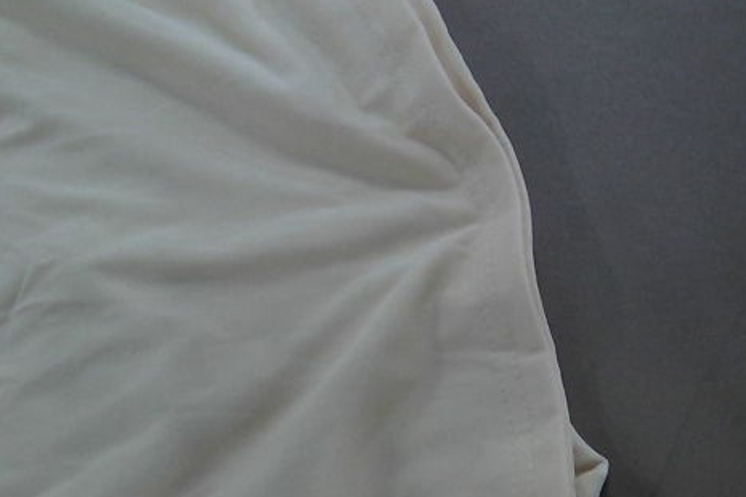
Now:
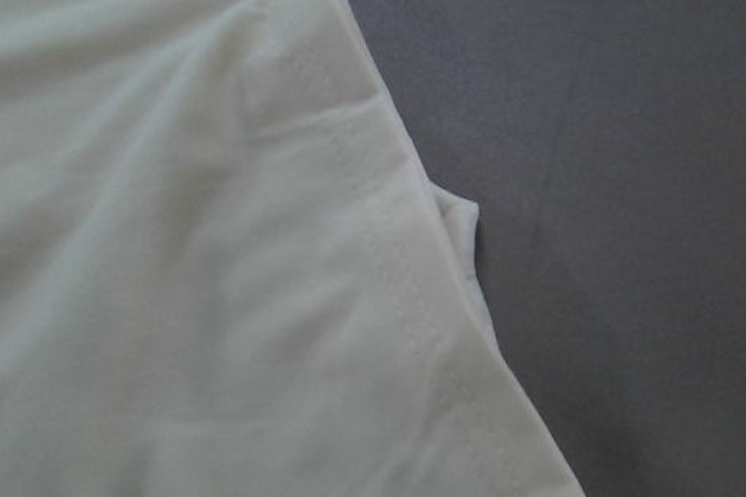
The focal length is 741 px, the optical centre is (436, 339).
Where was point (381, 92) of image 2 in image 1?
[547, 349]
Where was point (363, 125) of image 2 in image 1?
[527, 374]
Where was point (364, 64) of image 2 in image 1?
[539, 319]
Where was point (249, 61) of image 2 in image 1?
[447, 291]
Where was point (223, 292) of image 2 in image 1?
[392, 489]
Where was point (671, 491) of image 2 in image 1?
out of view
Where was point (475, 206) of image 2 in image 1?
[606, 465]
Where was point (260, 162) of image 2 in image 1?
[440, 382]
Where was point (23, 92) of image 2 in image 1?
[271, 280]
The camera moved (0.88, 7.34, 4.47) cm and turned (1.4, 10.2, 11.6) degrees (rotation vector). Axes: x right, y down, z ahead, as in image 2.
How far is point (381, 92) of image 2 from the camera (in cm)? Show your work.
Same point in image 1: (547, 349)
Lens distortion: small
Without the rotation = (547, 349) rotated by (-1.4, -10.2, -11.6) degrees = (417, 358)
Parallax in y = 358 - 92 = 266 px
Pixels from centre = 358 - 339 = 19 px
Depth = (focal length * move down - pixels from centre * move ahead) / parallax = (741 * 7.34 - 19 * 4.47) / 266 = (5438.94 - 84.93) / 266 = 5354.01 / 266 = 20.1 cm
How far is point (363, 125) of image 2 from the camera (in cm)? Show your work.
Same point in image 1: (527, 374)
Lens distortion: small
Without the rotation = (527, 374) rotated by (-1.4, -10.2, -11.6) degrees = (402, 386)
Parallax in y = 386 - 125 = 261 px
Pixels from centre = 386 - 339 = 47 px
Depth = (focal length * move down - pixels from centre * move ahead) / parallax = (741 * 7.34 - 47 * 4.47) / 261 = (5438.94 - 210.09) / 261 = 5228.85 / 261 = 20.0 cm
